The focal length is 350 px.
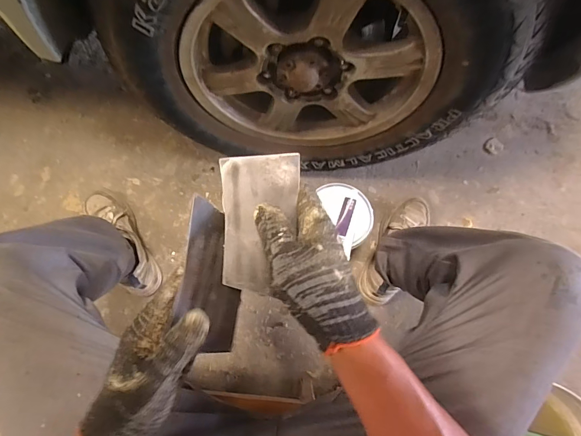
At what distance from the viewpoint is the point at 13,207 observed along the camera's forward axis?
2.619 ft

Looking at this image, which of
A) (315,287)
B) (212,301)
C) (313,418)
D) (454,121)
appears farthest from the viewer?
(454,121)

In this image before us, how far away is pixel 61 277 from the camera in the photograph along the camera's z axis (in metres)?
0.391

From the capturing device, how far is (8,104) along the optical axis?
2.765 ft

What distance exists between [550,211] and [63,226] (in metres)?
1.106

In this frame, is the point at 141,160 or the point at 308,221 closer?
the point at 308,221

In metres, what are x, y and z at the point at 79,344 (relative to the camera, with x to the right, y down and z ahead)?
(-0.223, 0.134, 0.347)

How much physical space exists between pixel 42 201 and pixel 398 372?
90.3 cm

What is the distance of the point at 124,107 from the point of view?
2.926 feet

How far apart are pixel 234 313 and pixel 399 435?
162 mm

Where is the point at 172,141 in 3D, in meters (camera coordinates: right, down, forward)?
(-0.311, -0.201, 0.878)

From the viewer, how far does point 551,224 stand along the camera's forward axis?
37.06 inches

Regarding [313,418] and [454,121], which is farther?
[454,121]

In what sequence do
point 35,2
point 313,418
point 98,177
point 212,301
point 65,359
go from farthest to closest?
point 98,177, point 35,2, point 313,418, point 65,359, point 212,301

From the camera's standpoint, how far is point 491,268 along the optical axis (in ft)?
1.317

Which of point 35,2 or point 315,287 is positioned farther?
point 35,2

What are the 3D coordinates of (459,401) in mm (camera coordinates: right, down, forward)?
(168, 185, 366)

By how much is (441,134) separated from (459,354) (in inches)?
17.45

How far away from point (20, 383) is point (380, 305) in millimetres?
722

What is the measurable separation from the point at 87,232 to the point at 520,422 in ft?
2.112

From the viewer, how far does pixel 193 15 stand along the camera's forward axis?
47.1 centimetres

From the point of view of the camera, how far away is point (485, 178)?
0.962 metres

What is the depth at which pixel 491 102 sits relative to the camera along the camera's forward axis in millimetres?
594
